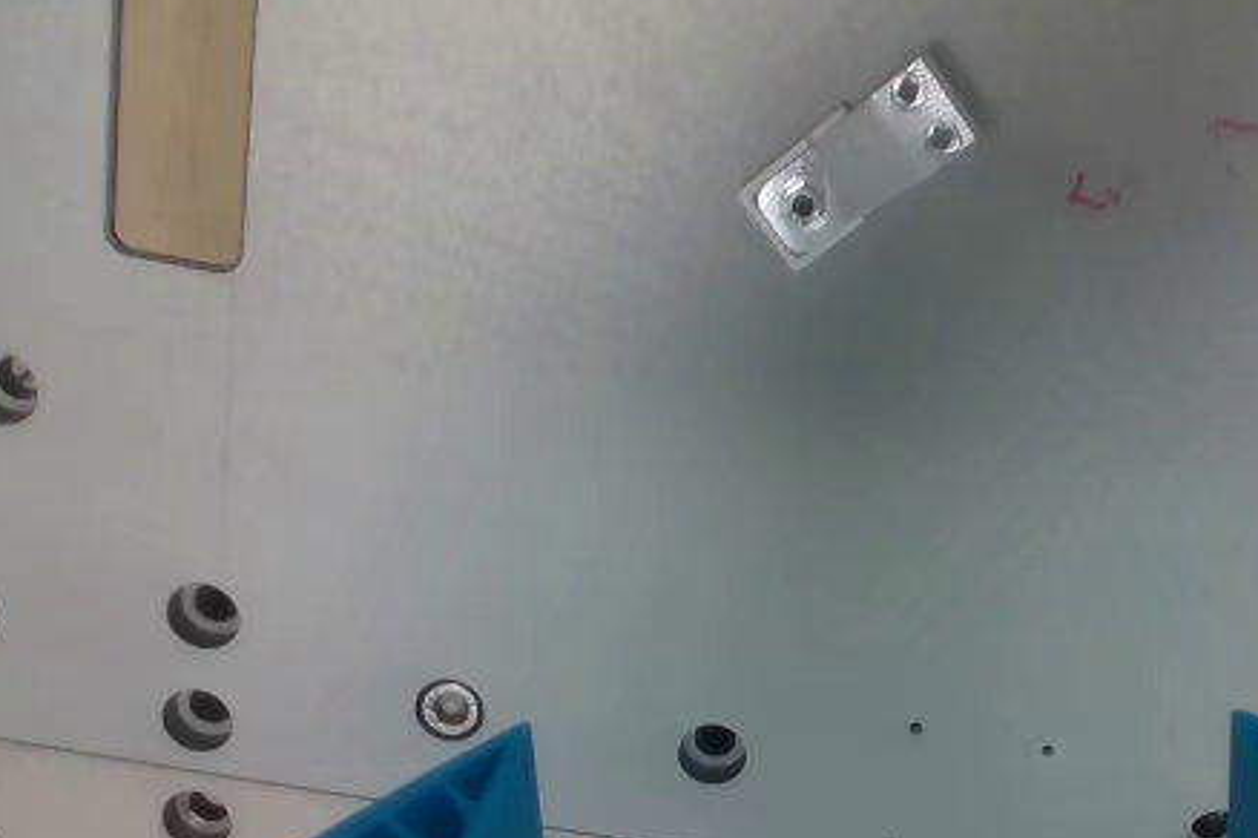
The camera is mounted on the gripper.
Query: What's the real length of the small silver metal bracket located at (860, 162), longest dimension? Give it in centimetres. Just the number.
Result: 5.3
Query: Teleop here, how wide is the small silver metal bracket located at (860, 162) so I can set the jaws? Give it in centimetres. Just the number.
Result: 2.2
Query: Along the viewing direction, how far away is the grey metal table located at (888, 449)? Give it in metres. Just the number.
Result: 0.436
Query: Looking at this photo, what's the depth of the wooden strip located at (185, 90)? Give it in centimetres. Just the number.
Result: 40.1
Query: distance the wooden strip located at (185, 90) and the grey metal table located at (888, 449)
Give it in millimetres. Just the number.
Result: 182
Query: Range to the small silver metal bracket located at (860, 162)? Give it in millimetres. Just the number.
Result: 386
